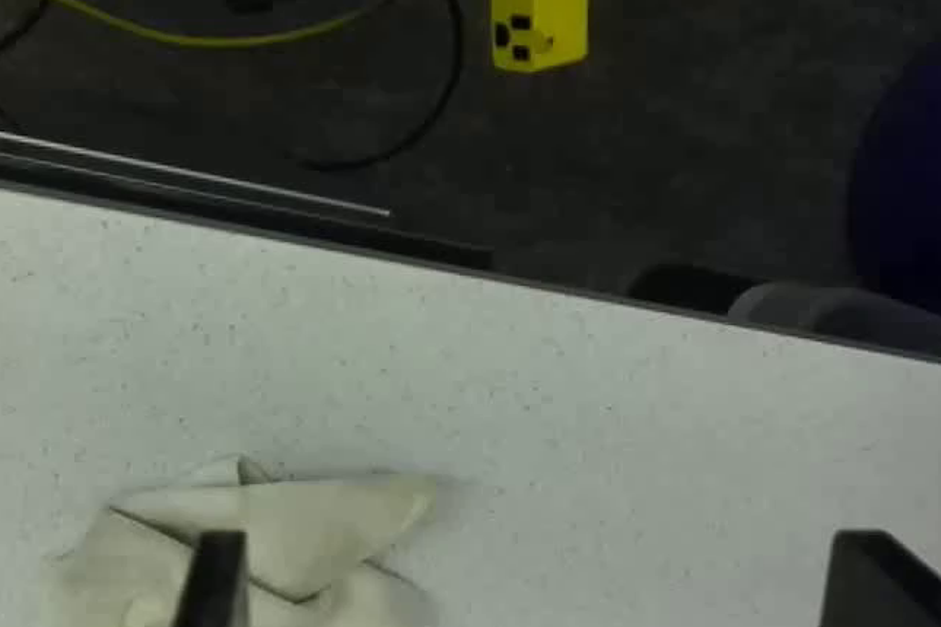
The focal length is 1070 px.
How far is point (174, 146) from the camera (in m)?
1.268
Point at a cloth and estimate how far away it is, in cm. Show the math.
Position in the image: (336, 614)
Opposite edges: (51, 569), (420, 605)
Size in the image = √((420 − 51)² + (605 − 569)²) = 371 px
Actual size ≈ 16.9 cm
Distance = focal length × actual size / size in the image = 1070 × 16.9 / 371 = 48.7 cm
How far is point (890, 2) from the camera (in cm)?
143.0
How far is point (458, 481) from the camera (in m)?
0.493
